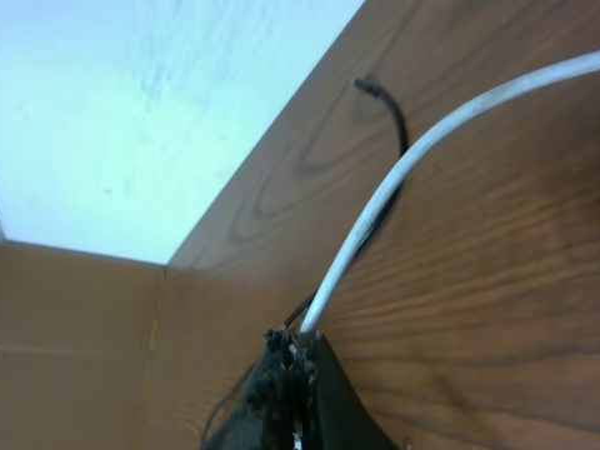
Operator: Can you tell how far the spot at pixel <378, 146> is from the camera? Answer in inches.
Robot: Approximately 11.2 inches.
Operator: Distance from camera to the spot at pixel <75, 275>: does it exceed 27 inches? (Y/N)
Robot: Y.
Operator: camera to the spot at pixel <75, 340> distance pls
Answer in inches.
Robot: Approximately 34.0 inches.
